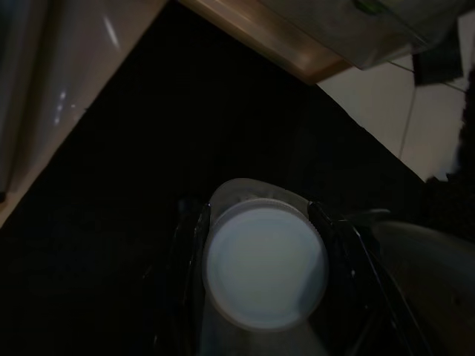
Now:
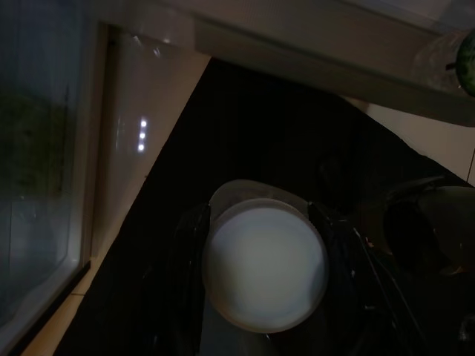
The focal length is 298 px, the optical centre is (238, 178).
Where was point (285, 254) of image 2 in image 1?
moved
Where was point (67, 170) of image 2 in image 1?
out of view
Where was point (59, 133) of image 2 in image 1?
out of view
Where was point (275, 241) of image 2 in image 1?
moved
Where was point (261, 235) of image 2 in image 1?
moved
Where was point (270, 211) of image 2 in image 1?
moved
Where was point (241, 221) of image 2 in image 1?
moved
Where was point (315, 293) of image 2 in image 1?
on the gripper
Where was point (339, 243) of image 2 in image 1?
on the gripper
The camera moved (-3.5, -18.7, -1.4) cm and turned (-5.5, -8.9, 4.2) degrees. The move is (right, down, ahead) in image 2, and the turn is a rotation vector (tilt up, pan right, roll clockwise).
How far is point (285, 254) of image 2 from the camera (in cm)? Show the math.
Same point in image 1: it moved, so can't triangulate
Depth by eye: about 8.4 cm
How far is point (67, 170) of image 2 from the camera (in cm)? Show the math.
Same point in image 1: out of view, so can't triangulate
Depth by eye: about 45.2 cm
